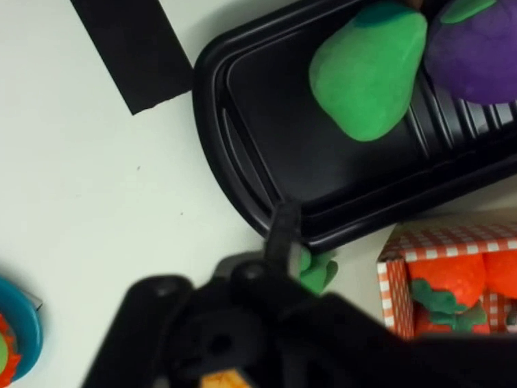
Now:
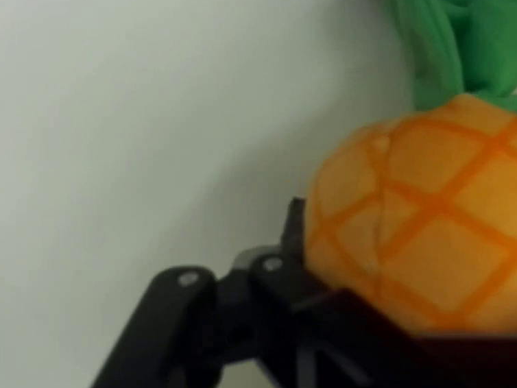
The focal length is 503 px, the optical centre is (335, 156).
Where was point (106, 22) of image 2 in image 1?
[130, 207]
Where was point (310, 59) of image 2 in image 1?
[224, 245]
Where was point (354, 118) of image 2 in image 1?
hidden
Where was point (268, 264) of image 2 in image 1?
on the gripper
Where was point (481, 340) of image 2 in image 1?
on the gripper
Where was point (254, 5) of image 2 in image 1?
[203, 215]
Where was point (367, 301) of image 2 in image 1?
on the gripper
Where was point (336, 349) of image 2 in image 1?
on the gripper
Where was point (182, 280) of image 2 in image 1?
on the gripper
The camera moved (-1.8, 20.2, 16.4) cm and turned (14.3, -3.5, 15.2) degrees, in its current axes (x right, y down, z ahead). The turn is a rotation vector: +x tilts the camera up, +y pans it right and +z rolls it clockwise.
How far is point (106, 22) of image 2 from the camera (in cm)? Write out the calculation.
In image 1: (130, 207)
Lens distortion: small
Without the rotation = (130, 207) rotated by (-14.3, 3.5, -15.2) degrees = (190, 388)
Disparity in y = 388 − 22 = 366 px
Pixels from centre = 388 − 156 = 232 px
Depth = (focal length × move down − pixels from centre × move ahead) ÷ disparity = (503 × 20.2 − 232 × 16.4) ÷ 366 = (10160.6 − 3804.8) ÷ 366 = 6355.8 ÷ 366 = 17.4 cm
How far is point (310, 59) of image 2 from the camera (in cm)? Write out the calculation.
In image 1: (224, 245)
Lens distortion: small
Without the rotation = (224, 245) rotated by (-14.3, 3.5, -15.2) degrees = (294, 405)
Disparity in y = 405 − 59 = 346 px
Pixels from centre = 405 − 156 = 249 px
Depth = (focal length × move down − pixels from centre × move ahead) ÷ disparity = (503 × 20.2 − 249 × 16.4) ÷ 346 = (10160.6 − 4083.6) ÷ 346 = 6077 ÷ 346 = 17.6 cm
